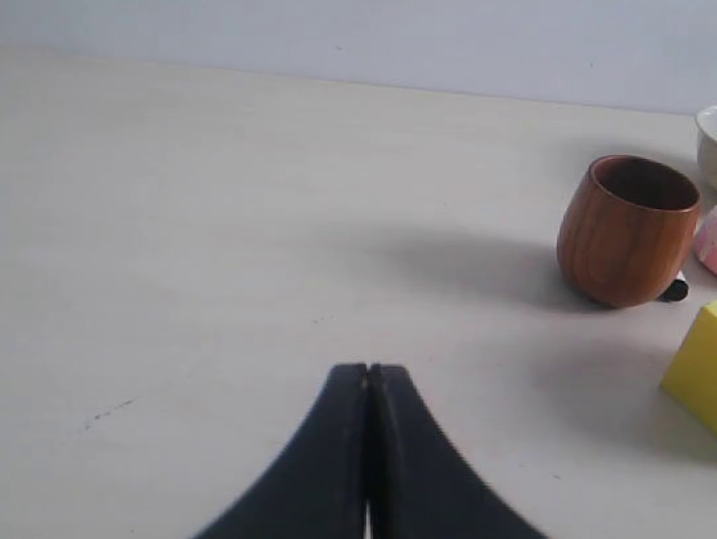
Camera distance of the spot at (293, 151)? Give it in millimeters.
546 mm.
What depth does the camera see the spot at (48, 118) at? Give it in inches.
22 in.
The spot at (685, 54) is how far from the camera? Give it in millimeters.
638 mm.
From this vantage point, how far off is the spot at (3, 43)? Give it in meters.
0.67 m.
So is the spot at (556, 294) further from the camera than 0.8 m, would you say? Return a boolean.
False
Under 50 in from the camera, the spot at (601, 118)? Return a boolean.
True
